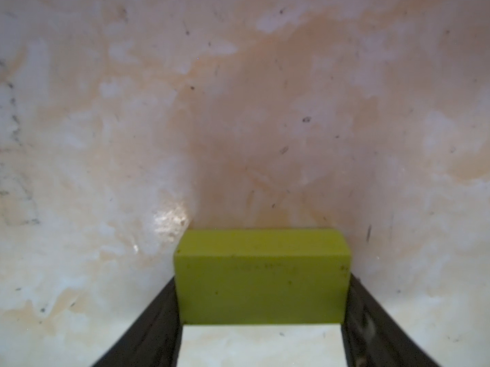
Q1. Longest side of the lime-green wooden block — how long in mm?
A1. 60

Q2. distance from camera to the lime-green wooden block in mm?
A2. 79

